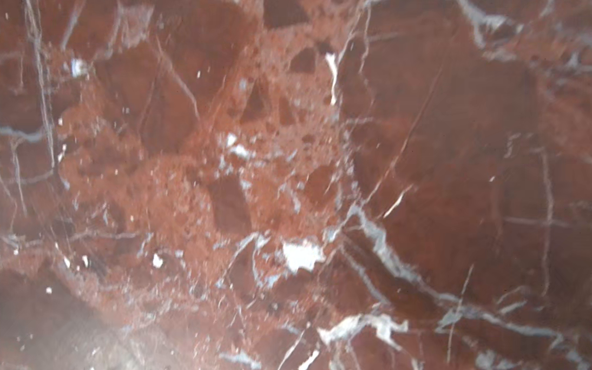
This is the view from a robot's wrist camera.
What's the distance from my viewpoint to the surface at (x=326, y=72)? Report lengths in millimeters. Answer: About 205 mm.
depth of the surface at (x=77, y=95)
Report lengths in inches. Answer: About 8.9 in from the camera.
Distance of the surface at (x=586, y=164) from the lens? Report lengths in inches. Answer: Its depth is about 6.9 in.
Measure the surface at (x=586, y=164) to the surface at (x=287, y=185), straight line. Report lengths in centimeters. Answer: Straight line: 14.5 cm.
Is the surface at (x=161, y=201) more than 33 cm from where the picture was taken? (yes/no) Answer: no
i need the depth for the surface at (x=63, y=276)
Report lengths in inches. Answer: The camera is 7.9 in from the surface at (x=63, y=276).
